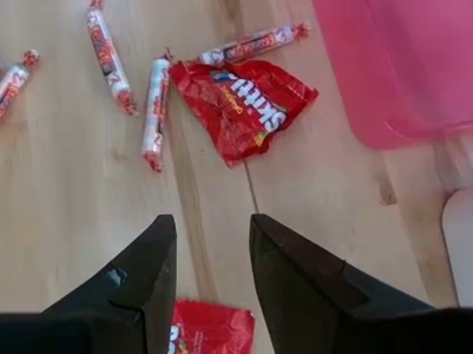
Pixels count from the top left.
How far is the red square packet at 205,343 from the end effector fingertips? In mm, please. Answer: I estimate 131 mm.
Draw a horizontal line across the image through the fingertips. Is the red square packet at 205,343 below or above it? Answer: In the image, the red square packet at 205,343 is below the fingertips.
